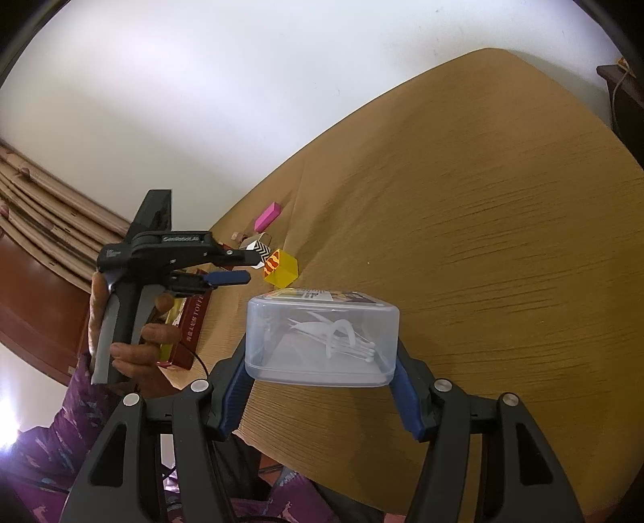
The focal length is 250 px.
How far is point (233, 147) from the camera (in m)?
0.565
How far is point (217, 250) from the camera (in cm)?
20.9
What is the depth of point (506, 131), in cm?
14.4
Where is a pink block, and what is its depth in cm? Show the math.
Pixel: (271, 213)
Opposite edges: (254, 230), (279, 204)
Size in the image = sqrt((279 - 254)^2 + (230 - 204)^2) = 36 px
Actual size ≈ 6.4 cm
Depth = focal length * actual size / size in the image = 250 * 6.4 / 36 = 44.4 cm
